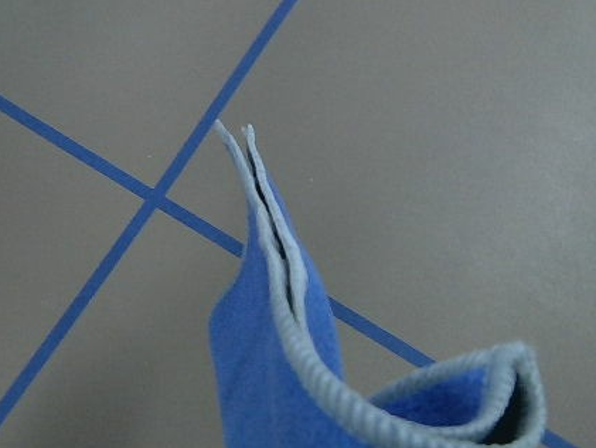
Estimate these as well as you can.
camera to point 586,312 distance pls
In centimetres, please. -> About 46.1 centimetres from the camera.
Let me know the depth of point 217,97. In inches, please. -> 19.7 inches, roughly.
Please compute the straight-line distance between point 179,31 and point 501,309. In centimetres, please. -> Estimated: 32.1 centimetres.
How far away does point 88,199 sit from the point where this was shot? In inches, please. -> Close to 18.6 inches.
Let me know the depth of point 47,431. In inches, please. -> Roughly 16.7 inches from the viewpoint.
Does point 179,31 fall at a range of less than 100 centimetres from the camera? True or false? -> True.
